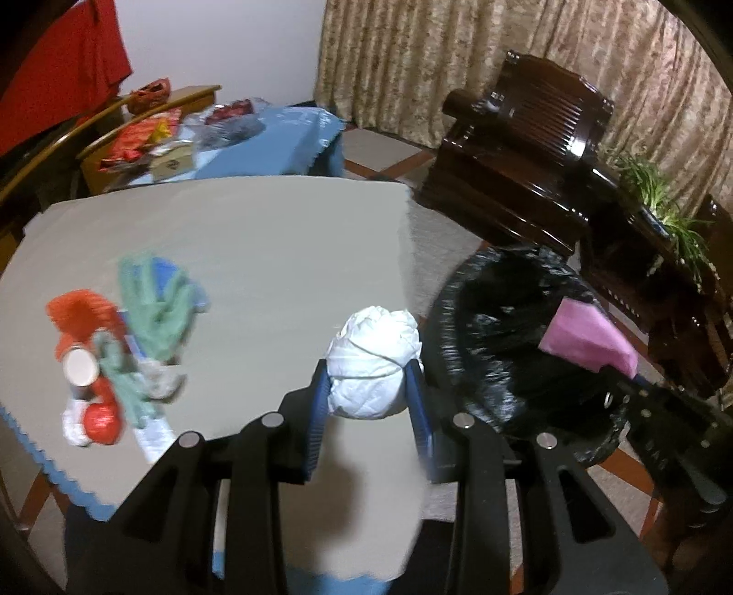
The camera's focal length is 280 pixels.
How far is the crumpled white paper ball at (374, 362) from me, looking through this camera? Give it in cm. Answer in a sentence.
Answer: From the lens, the crumpled white paper ball at (374, 362) is about 11.1 cm away.
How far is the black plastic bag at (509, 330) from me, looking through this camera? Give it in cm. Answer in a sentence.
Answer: From the lens, the black plastic bag at (509, 330) is about 45.3 cm away.
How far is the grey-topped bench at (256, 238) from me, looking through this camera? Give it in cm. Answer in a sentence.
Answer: From the lens, the grey-topped bench at (256, 238) is about 40.6 cm away.
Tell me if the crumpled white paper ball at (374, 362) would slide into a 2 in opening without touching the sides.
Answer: Yes.
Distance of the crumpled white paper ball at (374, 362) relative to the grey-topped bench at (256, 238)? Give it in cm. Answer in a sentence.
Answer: A string stretched from the grey-topped bench at (256, 238) to the crumpled white paper ball at (374, 362) would measure 36.3 cm.
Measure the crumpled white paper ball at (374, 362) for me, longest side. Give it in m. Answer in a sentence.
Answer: The physical length of the crumpled white paper ball at (374, 362) comes to roughly 0.051 m.
